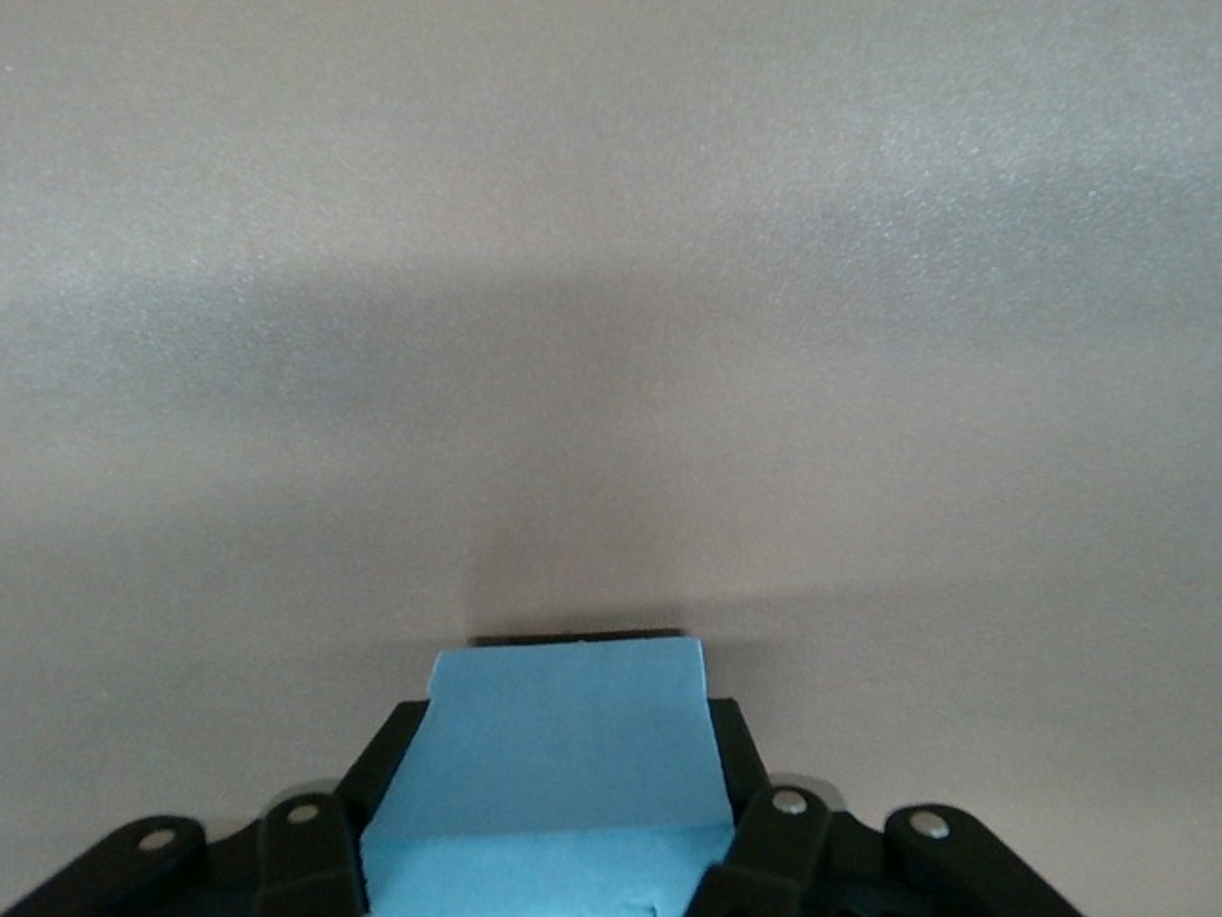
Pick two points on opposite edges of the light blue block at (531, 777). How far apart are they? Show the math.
Actual span ≈ 5.5 cm
Endpoints: (396, 777), (720, 777)
Span in the image = 720 − 396 = 324 px
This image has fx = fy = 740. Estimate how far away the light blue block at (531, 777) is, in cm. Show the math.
Depth = focal length × actual span / span in the image = 740 × 5.5 / 324 = 12.6 cm
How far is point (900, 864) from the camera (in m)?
0.101
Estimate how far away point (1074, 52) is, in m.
0.139
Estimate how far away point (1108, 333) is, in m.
0.151
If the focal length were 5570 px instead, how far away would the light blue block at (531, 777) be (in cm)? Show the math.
Depth = focal length × actual span / span in the image = 5570 × 5.5 / 324 = 94.6 cm
